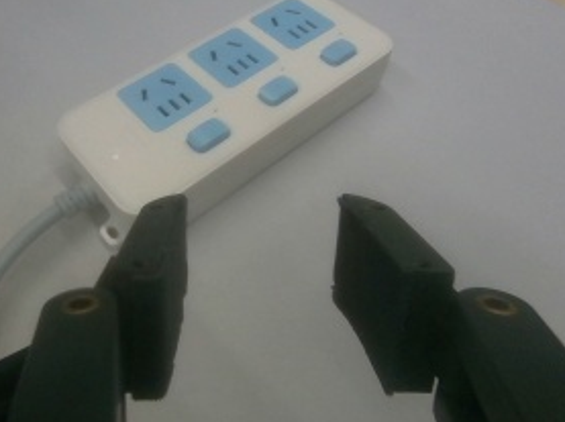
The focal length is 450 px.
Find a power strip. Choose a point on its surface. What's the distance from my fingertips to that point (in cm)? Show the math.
Where the fingertips would meet: pixel (258, 225), depth ≈ 11.2 cm
Power strip: pixel (198, 123), depth ≈ 20.0 cm
Forward = object depth − fingertip depth = 20.0 − 11.2 = 8.8 cm
Right of the fingertips ≈ -2.0 cm
Down from the fingertips ≈ -4.1 cm
Total distance = √(forward² + right² + down²) = √(8.8² + (-2.0)² + (-4.1)²) = 9.9 cm
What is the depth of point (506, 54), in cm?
26.5
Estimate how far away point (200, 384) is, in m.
0.169
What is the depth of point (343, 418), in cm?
16.2
